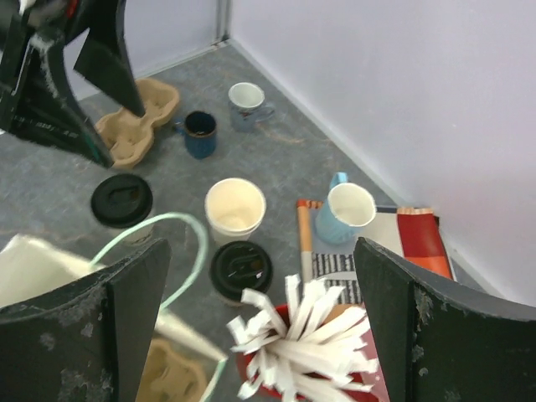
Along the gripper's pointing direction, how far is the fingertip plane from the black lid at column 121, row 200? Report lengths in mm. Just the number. 224
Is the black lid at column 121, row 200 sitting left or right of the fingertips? left
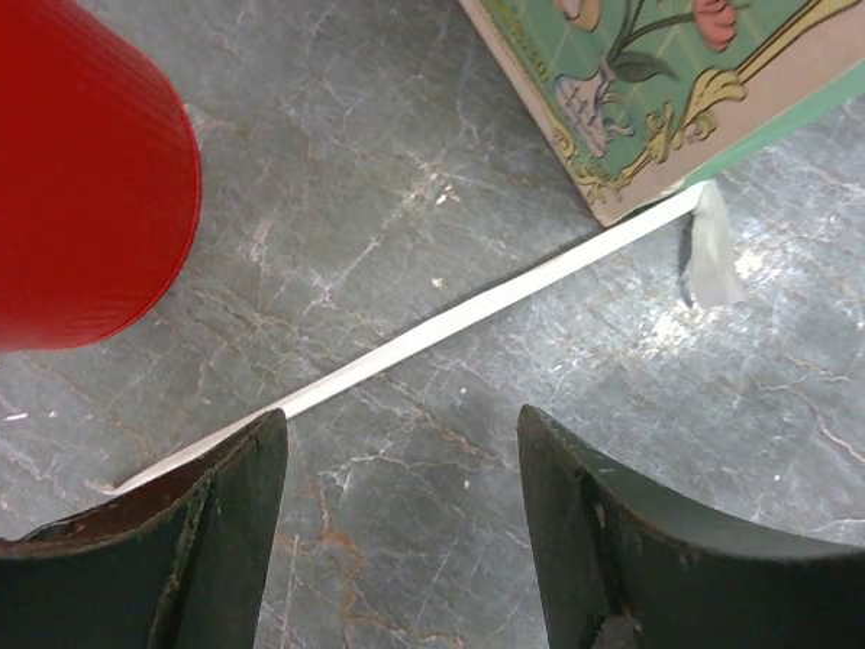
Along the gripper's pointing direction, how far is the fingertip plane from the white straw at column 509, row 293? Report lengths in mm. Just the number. 40
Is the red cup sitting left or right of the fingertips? left
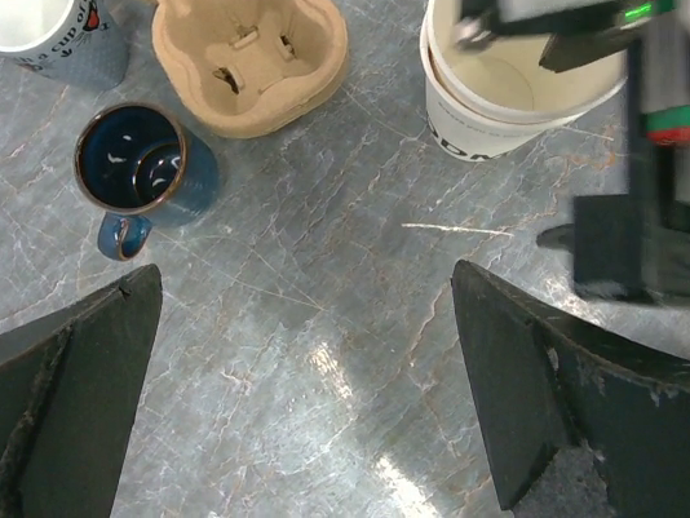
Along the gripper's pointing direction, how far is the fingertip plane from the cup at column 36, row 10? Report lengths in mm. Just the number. 204
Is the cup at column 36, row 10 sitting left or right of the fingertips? left
